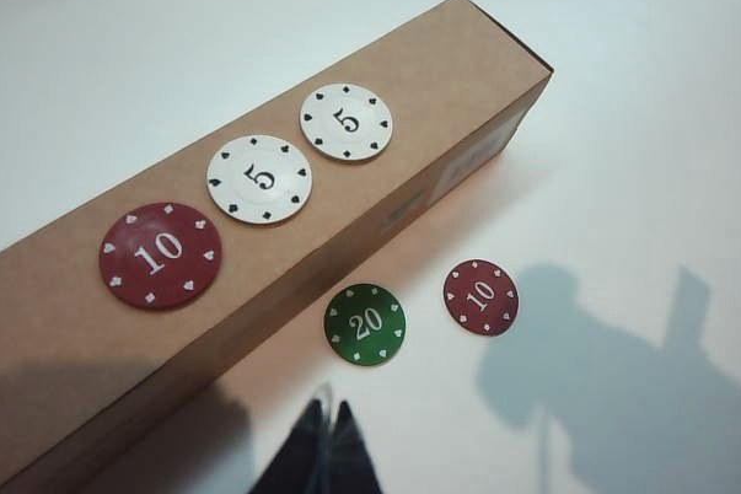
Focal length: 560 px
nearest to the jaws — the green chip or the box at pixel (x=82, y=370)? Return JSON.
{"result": "box"}
